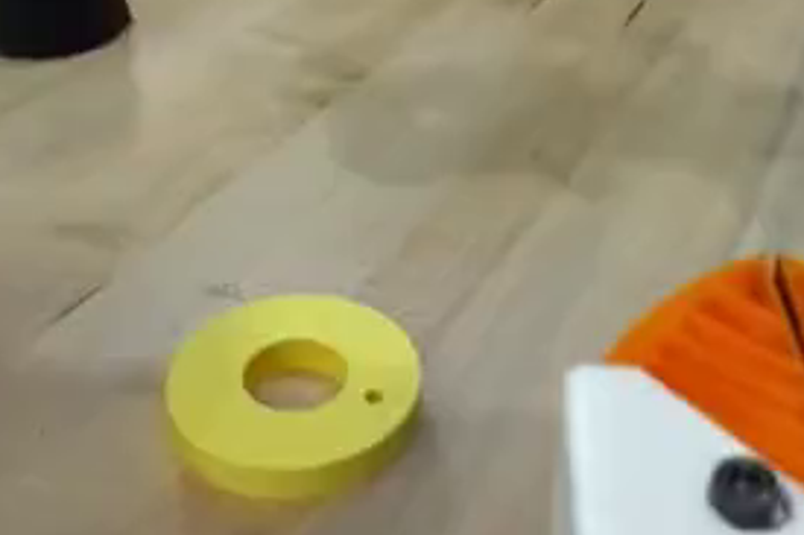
Edge to edge, the yellow disc spans 0.08 metres.
From the viewpoint of this photo, the yellow disc is 0.35 metres away.
